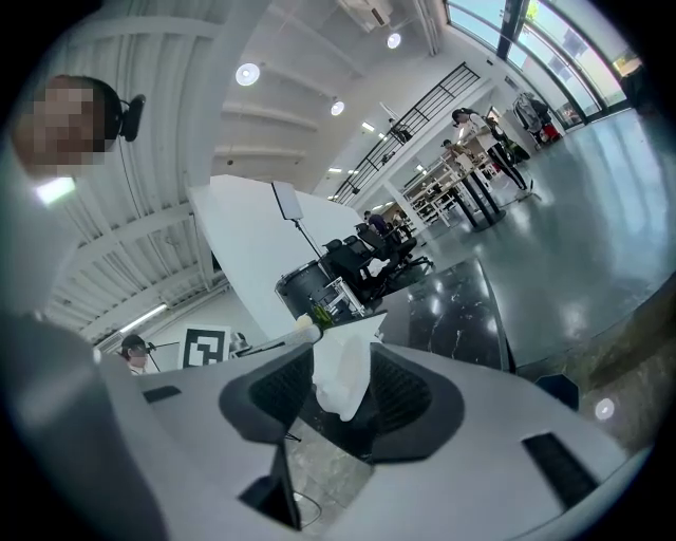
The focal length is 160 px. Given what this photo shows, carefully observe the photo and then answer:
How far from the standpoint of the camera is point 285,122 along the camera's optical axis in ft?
16.260

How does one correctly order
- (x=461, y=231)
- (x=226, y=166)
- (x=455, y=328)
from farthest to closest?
(x=226, y=166), (x=461, y=231), (x=455, y=328)

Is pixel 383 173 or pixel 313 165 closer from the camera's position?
pixel 383 173

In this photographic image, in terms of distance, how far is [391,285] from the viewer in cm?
220.9

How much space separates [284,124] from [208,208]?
635.5cm

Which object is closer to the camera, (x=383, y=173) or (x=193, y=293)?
(x=193, y=293)

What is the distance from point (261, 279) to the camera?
1.627m

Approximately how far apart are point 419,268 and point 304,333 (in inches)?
98.60

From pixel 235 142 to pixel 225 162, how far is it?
2.739 feet

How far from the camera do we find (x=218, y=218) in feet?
4.780

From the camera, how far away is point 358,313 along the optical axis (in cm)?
71.1

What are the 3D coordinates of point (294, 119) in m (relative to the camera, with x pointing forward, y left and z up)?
(4.983, 1.822, 5.910)

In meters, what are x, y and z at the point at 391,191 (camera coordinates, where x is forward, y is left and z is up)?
(5.709, -2.018, 2.884)

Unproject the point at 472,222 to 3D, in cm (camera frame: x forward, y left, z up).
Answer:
(206.5, -212.7, 69.7)

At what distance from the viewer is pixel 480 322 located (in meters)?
0.205

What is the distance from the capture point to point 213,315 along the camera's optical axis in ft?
12.315

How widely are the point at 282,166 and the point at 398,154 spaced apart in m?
5.280

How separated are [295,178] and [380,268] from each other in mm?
8322

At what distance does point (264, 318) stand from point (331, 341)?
1.110 metres

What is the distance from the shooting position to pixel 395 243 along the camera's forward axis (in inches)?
93.88

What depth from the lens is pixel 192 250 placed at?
2.596m

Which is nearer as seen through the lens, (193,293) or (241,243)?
(241,243)

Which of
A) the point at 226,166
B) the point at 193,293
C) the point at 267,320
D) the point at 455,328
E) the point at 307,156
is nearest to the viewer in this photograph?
the point at 455,328
